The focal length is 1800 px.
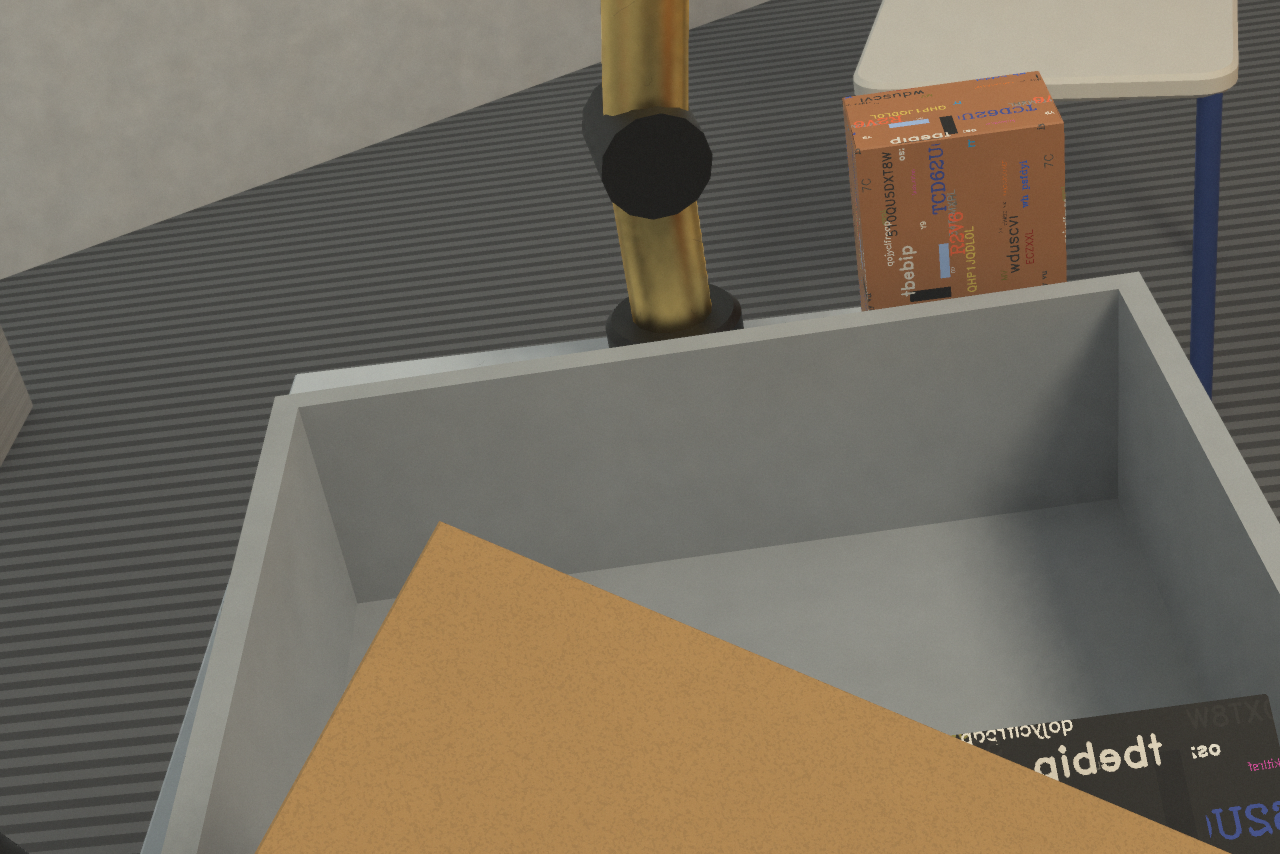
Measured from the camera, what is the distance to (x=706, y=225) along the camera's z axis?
2.877 m

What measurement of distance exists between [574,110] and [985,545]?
8.459 feet

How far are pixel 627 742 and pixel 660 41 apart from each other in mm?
522

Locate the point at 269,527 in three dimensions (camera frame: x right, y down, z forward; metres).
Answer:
(-0.154, 0.042, 0.746)

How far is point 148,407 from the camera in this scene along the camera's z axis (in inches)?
104.63

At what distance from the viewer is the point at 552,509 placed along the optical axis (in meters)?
0.859

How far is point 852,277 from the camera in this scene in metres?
2.671

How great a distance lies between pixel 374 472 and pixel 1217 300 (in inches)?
74.04

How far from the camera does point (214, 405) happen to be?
2634mm

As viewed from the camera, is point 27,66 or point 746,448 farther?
point 27,66

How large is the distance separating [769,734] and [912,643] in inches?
13.49

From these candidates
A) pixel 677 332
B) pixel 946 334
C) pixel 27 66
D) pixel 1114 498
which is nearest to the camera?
pixel 946 334

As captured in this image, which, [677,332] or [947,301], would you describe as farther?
[677,332]

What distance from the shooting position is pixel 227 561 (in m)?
2.304

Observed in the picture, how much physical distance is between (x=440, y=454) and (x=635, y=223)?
0.195m

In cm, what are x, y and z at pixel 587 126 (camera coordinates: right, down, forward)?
(-2.8, -16.1, 96.2)

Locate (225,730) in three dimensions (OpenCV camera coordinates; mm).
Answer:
(-149, 109, 645)

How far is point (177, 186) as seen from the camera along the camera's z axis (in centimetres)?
318.3

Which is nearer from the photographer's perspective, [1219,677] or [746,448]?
[1219,677]

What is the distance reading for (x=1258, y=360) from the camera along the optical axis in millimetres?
2339

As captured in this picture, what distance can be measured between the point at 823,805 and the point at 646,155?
52.2cm

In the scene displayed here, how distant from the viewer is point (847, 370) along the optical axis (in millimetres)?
822

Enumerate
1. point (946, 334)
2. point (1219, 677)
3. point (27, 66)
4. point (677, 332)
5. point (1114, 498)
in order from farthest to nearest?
1. point (27, 66)
2. point (677, 332)
3. point (1114, 498)
4. point (946, 334)
5. point (1219, 677)
